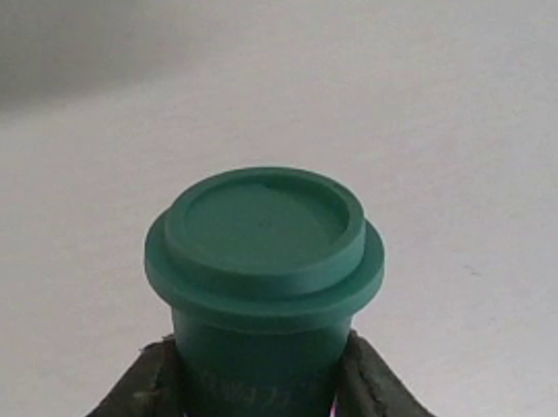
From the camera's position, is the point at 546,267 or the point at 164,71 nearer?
the point at 164,71

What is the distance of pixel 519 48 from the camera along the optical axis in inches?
8.91

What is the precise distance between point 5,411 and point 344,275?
12.0cm

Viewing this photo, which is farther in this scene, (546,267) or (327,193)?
(546,267)

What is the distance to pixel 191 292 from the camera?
0.118m

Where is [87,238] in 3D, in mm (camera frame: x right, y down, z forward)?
(-48, 8, 201)

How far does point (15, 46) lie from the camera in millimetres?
191

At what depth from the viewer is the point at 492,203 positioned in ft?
0.756

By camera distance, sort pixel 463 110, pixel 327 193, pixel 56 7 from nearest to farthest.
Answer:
pixel 327 193 → pixel 56 7 → pixel 463 110

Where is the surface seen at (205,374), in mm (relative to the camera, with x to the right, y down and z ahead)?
(-12, 27, 128)

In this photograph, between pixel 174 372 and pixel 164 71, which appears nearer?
pixel 174 372

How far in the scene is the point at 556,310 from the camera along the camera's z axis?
24.1cm

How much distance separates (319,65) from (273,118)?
0.72 inches

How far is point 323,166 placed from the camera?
0.708 ft

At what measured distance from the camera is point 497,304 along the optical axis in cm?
23.5

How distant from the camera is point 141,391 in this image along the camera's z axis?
0.115 meters

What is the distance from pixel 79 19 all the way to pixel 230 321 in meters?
0.108

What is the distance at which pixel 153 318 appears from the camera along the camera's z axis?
8.21 inches

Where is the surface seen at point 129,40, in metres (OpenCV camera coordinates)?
(-0.037, -0.041, 0.198)

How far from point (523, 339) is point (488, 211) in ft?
0.131

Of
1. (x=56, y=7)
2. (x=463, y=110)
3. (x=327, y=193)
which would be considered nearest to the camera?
(x=327, y=193)

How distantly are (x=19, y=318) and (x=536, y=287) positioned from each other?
5.68 inches

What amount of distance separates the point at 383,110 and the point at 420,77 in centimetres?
1.3
